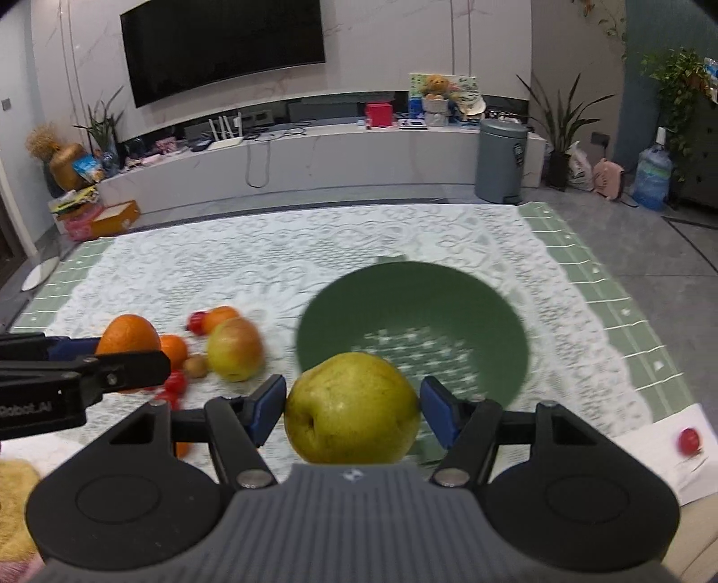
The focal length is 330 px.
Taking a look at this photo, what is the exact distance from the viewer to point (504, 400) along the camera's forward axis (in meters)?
0.233

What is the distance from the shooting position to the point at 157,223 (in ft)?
5.632

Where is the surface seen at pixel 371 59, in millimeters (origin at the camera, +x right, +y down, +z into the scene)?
(93, -1338, 1506)

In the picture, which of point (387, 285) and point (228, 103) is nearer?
point (387, 285)

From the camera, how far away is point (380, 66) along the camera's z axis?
152.9 centimetres

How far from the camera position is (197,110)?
167.0 centimetres

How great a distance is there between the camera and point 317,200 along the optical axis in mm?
1685

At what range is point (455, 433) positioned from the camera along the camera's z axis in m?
0.092

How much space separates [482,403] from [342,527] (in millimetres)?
65

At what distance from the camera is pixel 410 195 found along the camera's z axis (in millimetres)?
1655

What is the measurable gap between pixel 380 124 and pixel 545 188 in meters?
1.044

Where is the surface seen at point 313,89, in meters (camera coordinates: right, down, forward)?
(-0.231, -1.209, 1.634)

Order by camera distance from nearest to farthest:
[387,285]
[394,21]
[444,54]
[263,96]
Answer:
[387,285]
[394,21]
[444,54]
[263,96]

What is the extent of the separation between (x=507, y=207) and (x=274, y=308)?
495 millimetres

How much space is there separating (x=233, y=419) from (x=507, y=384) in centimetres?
24.0

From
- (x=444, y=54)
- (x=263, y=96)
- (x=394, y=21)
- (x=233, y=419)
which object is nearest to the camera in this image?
(x=233, y=419)

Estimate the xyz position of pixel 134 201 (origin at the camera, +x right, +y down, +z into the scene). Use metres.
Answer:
(-1.434, -0.659, 1.786)

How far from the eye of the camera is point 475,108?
1584 mm

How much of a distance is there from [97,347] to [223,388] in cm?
19.5

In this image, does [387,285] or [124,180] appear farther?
[124,180]

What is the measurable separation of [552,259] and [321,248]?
1.243 ft

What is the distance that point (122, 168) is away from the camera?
5.822ft

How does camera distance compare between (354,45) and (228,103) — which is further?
(228,103)
